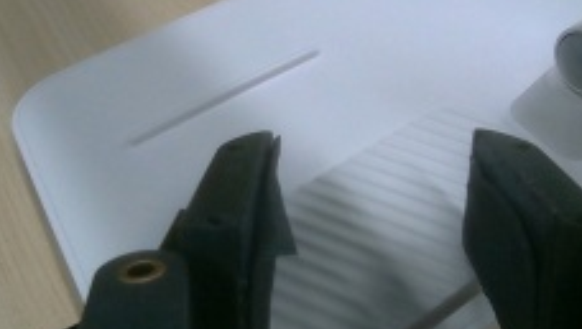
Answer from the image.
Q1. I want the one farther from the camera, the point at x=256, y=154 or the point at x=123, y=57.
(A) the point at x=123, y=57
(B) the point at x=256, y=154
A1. A

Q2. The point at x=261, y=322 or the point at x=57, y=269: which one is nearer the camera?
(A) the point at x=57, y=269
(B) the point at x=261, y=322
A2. B

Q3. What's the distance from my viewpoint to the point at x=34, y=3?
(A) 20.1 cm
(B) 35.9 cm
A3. A

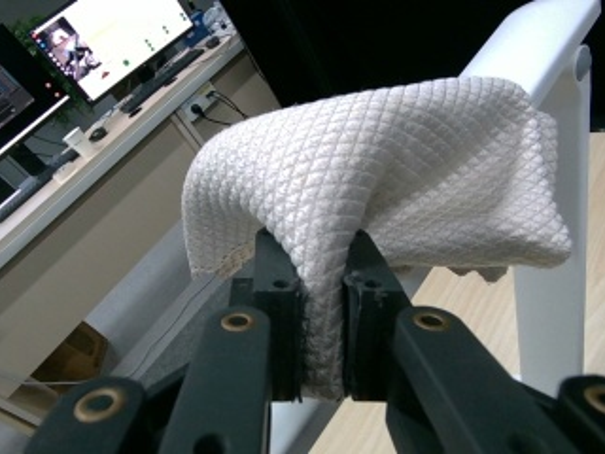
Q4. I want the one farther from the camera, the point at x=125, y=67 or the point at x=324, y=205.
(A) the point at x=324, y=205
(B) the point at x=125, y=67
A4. B

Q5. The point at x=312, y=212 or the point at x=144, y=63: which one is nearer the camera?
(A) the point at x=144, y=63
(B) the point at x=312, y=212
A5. B

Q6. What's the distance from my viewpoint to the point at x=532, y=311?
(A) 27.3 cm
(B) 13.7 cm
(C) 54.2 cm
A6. A

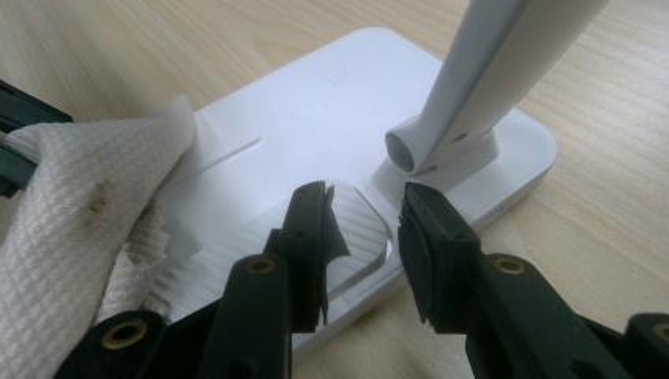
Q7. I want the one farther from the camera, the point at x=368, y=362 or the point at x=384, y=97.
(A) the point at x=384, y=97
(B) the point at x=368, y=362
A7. A

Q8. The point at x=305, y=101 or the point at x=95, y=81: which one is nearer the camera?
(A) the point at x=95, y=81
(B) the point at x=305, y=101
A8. B

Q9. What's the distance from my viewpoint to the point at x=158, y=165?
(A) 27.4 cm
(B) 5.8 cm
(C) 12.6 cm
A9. C

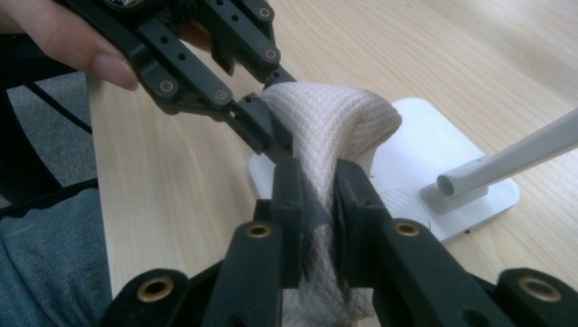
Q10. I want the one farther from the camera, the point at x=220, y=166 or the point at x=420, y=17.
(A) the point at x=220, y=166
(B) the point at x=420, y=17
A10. B

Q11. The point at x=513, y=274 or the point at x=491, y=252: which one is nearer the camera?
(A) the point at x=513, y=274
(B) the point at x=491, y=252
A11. A

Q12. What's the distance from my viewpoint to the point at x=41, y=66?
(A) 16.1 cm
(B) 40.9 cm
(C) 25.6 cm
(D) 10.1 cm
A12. C

